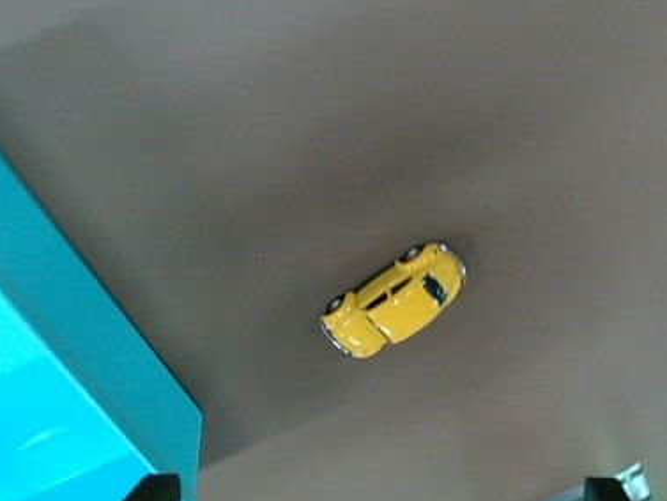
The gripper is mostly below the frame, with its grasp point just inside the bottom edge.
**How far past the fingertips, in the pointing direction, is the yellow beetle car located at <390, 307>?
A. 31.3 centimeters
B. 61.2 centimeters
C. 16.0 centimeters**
A

